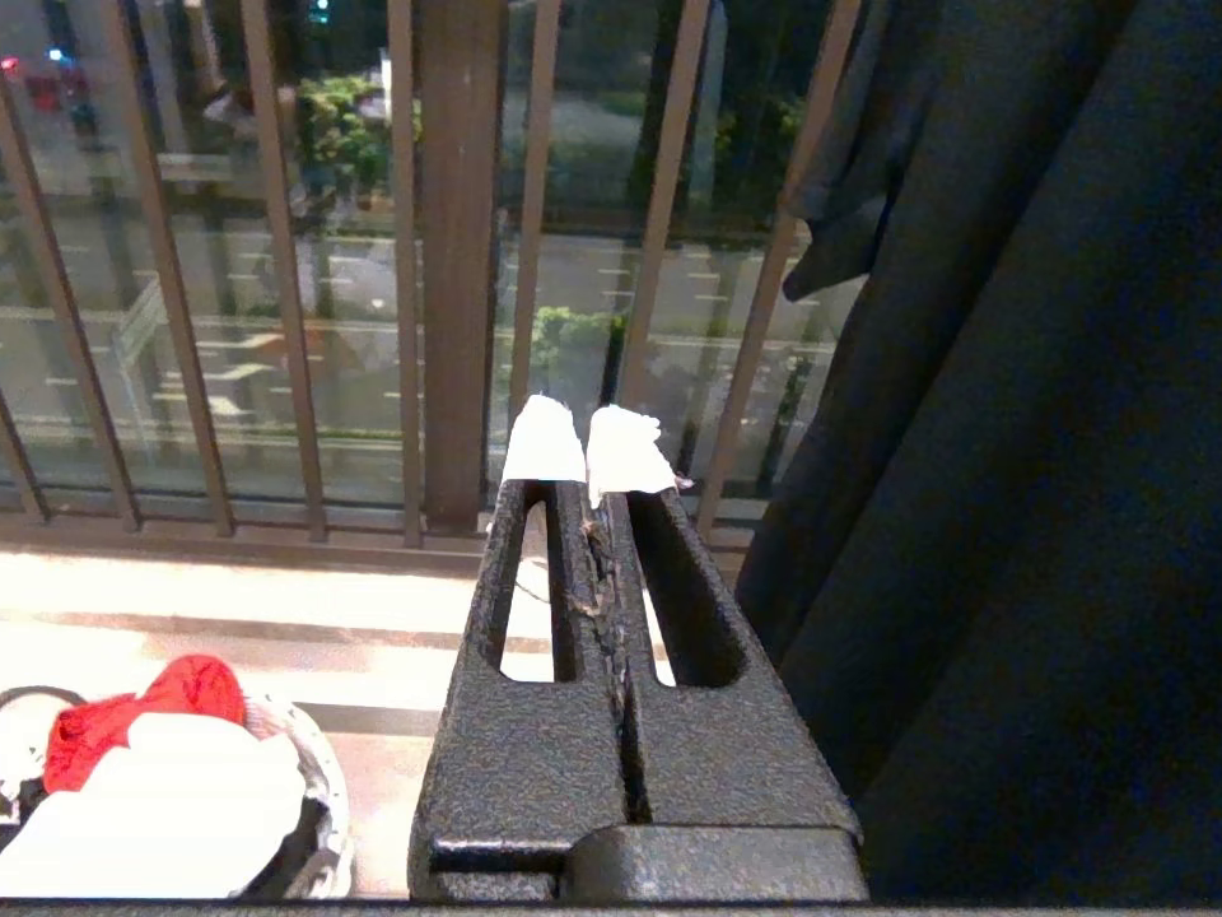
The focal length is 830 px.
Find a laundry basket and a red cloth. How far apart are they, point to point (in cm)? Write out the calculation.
Laundry basket: at (323, 791), depth ≈ 86.4 cm
Red cloth: at (129, 707), depth ≈ 87.9 cm
Offset in the image plane ≈ 22.6 cm
Depth offset = 87.9 - 86.4 = 1.5 cm
Straight-line distance = √(offset in the image plane² + depth offset²) = √(22.6² + 1.5²) = 22.6 cm
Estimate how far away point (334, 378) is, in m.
0.993
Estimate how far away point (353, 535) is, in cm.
114.0
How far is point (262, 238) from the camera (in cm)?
86.8
